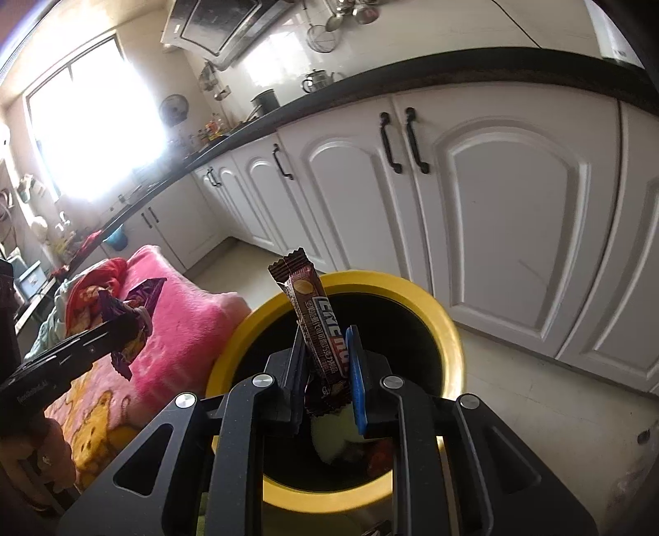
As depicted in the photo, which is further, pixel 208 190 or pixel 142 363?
pixel 208 190

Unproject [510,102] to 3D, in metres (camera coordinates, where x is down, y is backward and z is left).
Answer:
(-0.236, -0.224, -0.258)

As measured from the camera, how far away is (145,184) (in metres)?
1.668

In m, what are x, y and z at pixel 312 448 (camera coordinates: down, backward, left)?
(0.278, -0.324, 0.023)

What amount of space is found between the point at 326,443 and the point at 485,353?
52.6cm

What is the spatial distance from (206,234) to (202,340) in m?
1.680

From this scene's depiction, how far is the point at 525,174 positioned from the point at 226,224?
1747 mm

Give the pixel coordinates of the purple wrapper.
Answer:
(145, 296)

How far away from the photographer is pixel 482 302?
20.57 inches

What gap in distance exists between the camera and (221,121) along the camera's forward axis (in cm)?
162.6

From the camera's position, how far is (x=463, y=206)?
415mm

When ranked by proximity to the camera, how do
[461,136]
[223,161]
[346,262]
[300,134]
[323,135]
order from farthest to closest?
[223,161]
[346,262]
[300,134]
[323,135]
[461,136]

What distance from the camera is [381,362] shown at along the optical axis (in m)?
0.095

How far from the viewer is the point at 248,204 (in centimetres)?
116.0

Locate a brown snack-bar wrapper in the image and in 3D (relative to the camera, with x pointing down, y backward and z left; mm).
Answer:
[319,330], at (25, -106, 3)

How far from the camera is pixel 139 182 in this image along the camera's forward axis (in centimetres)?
163.8

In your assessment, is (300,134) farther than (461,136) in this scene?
Yes

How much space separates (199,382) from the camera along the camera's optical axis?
0.257 metres

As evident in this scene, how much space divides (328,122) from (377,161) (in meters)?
0.143
